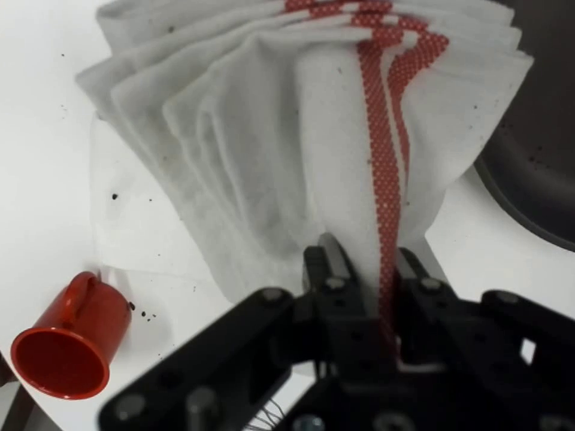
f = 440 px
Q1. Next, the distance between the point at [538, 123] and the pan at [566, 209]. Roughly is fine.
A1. 8 centimeters

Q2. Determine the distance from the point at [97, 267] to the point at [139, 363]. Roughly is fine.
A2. 14 centimeters

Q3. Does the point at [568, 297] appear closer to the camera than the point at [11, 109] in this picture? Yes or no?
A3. no

